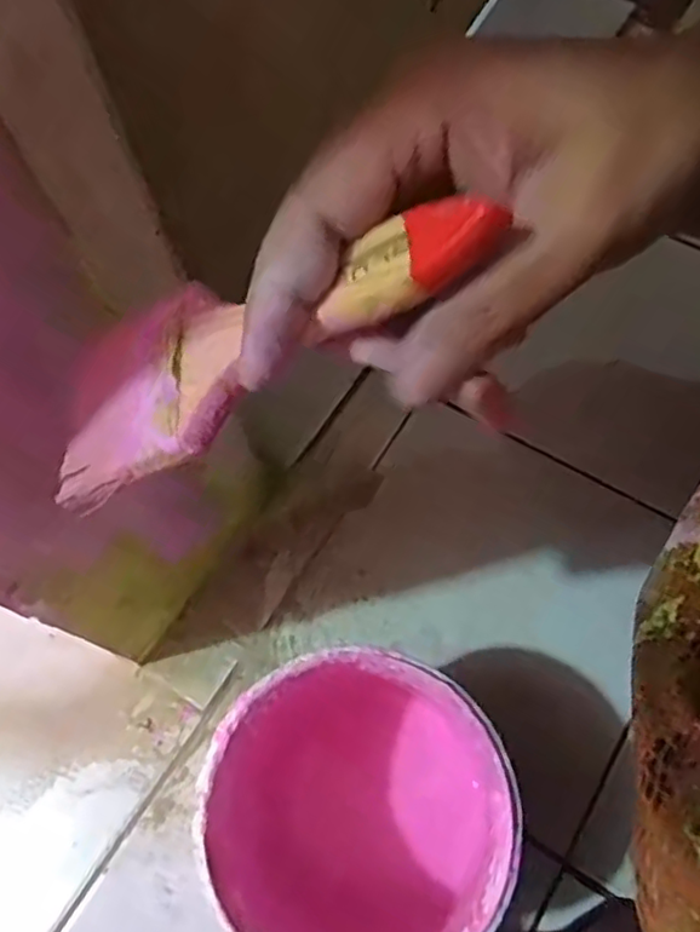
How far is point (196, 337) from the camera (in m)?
0.204
